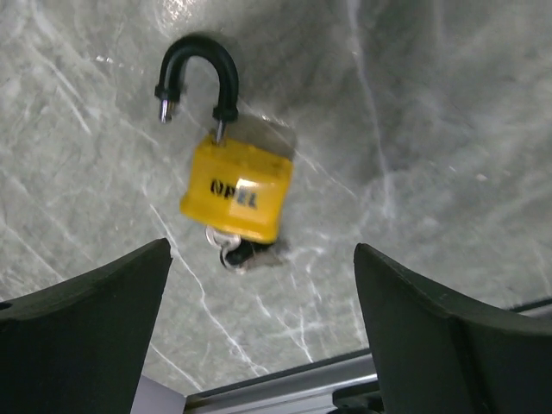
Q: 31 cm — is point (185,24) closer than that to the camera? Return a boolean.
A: true
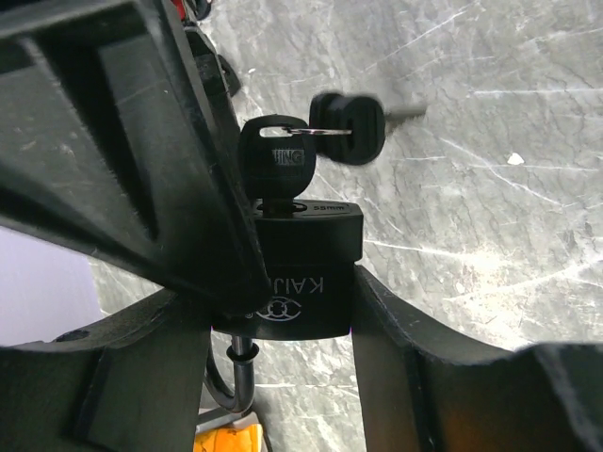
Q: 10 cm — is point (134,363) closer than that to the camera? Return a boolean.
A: true
